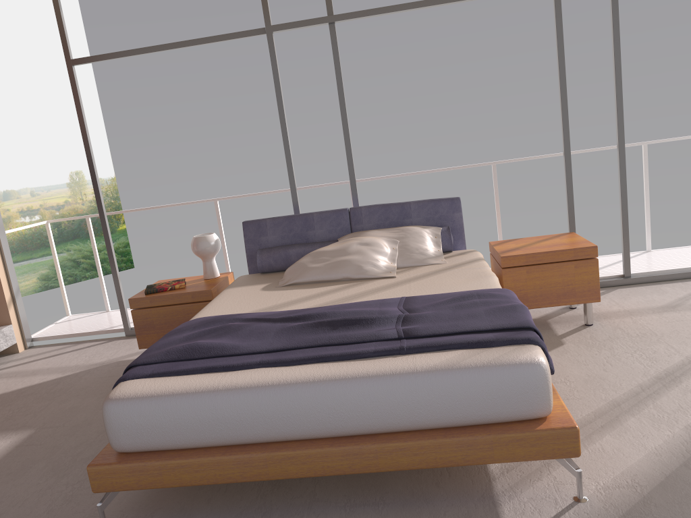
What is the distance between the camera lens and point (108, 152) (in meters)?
22.9

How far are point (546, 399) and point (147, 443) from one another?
161 centimetres

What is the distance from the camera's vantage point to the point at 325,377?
236 centimetres

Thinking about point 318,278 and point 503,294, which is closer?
point 503,294

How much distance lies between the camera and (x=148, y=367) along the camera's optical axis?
2720mm

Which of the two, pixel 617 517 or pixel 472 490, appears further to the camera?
pixel 472 490

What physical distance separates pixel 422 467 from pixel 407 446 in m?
0.11

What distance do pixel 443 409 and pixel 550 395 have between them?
413 mm

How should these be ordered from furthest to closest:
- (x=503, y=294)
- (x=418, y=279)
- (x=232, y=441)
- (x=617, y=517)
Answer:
(x=418, y=279) → (x=503, y=294) → (x=232, y=441) → (x=617, y=517)

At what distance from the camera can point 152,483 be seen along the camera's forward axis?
2439 mm

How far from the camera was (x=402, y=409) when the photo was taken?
2.31 meters

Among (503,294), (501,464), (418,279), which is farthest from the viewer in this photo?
(418,279)

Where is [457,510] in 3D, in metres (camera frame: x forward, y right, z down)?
(2.33, 0.44, 0.98)

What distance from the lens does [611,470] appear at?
96.4 inches

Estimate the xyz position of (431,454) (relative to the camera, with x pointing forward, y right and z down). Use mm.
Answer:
(2300, 331, 754)

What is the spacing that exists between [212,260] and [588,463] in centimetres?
304

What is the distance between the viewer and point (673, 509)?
2.17 metres

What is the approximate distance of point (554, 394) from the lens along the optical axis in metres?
2.50

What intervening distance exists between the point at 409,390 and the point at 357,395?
0.20 m

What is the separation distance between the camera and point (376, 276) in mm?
3837

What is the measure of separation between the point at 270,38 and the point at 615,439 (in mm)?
3735

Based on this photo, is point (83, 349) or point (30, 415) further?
point (83, 349)

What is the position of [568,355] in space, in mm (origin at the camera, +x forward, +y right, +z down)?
(3649, 1360, 591)
